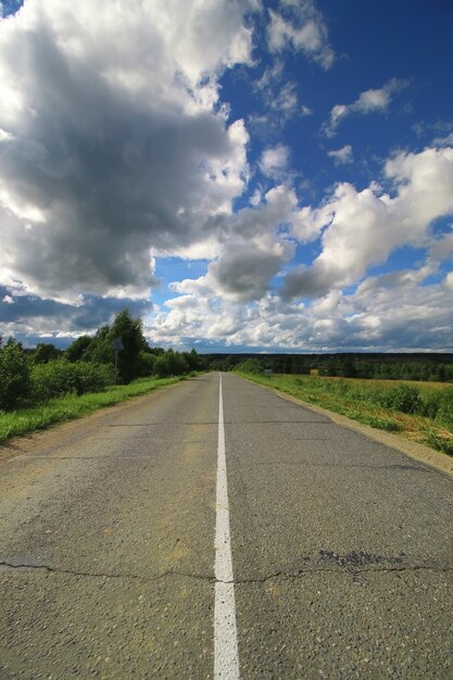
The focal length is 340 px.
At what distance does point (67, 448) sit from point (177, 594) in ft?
17.3

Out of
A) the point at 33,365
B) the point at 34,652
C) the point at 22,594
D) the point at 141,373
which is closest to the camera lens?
the point at 34,652

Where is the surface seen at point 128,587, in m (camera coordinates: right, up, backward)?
(-0.73, -1.85, -2.56)

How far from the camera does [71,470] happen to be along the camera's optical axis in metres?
5.38

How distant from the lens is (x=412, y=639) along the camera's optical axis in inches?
82.1

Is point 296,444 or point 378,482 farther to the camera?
point 296,444

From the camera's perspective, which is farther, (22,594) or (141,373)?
(141,373)

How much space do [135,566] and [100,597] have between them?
0.42 m

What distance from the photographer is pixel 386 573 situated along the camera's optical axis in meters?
2.74

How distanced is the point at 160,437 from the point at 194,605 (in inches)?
228

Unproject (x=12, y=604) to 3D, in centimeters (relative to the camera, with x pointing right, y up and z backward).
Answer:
(-148, -183, -236)

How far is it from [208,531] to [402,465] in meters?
3.99

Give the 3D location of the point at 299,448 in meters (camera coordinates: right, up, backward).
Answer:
(1.48, -2.20, -6.95)

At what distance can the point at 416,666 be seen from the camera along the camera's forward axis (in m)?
1.90

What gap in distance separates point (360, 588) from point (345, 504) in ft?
5.26

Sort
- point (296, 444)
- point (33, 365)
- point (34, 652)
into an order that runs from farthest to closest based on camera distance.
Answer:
point (33, 365) → point (296, 444) → point (34, 652)

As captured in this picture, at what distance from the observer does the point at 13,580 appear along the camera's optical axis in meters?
2.64

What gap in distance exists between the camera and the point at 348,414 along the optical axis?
38.9 feet

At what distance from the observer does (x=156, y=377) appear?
49.8 meters

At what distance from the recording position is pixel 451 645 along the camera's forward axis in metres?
2.05

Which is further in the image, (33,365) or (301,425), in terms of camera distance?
(33,365)

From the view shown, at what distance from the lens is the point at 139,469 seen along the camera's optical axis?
547 cm

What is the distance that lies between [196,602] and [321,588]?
3.06 feet
